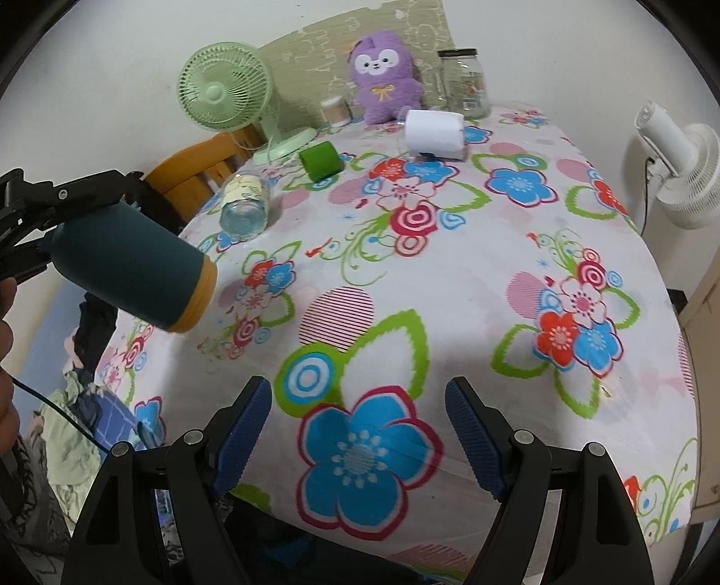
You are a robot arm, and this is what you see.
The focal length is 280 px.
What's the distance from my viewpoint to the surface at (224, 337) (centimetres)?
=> 23.4 centimetres
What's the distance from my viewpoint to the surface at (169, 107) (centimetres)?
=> 55.9 centimetres
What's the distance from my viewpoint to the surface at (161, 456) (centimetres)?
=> 6.2 centimetres
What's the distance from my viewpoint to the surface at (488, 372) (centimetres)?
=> 14.5 centimetres
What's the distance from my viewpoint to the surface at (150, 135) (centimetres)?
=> 65.0 centimetres
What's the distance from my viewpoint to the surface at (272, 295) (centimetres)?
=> 24.5 centimetres
